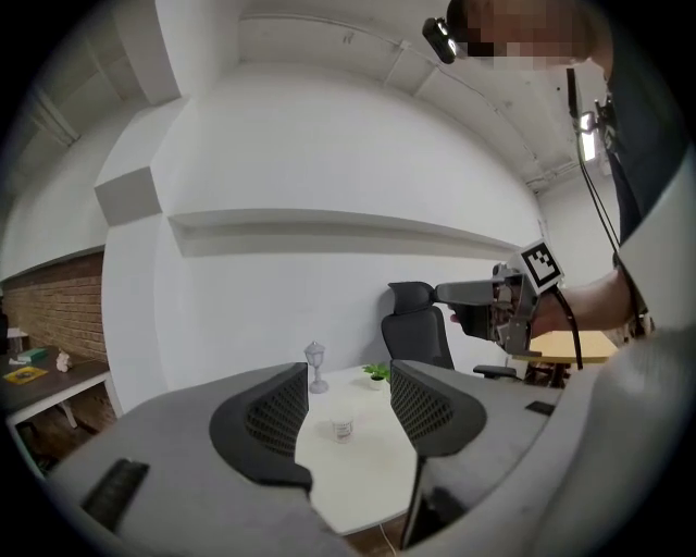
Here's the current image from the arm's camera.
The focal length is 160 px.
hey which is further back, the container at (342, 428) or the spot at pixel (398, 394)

The container at (342, 428)

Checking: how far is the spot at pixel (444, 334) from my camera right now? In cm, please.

90.4 cm

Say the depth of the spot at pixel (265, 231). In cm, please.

76.5 cm

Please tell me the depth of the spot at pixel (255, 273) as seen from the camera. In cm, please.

72.6 cm

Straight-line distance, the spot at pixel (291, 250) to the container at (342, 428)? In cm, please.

74.4 cm

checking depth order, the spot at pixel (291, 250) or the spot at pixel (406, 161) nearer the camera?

The spot at pixel (291, 250)

